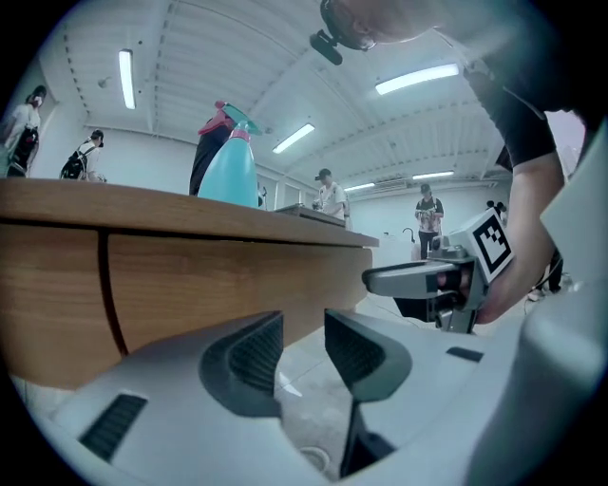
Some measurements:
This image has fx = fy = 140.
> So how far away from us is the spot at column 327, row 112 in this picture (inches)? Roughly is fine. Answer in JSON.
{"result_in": 78}
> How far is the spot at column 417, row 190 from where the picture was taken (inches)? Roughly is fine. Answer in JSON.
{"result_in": 147}
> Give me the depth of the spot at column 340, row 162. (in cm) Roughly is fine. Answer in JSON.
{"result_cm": 363}
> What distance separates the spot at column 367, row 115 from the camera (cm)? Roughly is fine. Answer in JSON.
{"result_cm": 194}
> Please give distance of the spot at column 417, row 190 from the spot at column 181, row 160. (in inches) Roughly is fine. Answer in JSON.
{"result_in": 250}
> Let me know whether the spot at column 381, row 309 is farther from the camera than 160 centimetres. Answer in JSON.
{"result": false}
